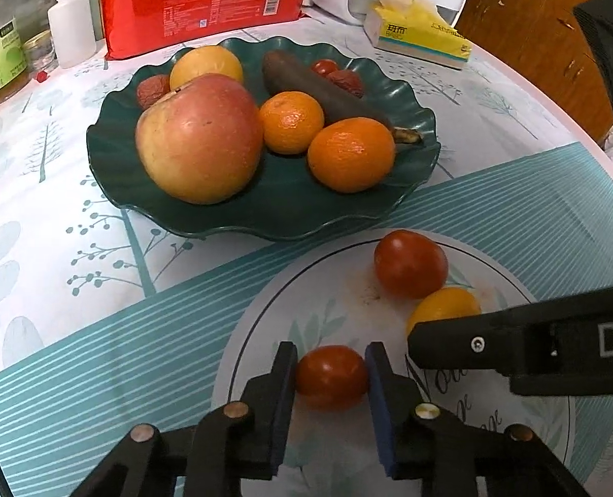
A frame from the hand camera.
nearer the camera, point (482, 327) or point (83, 124)	point (482, 327)
Euclidean distance point (83, 124) to point (393, 272) (cm)	26.9
camera-to-point (393, 272) distance (cm)	13.3
viewer distance to point (568, 167) (cm)	27.1
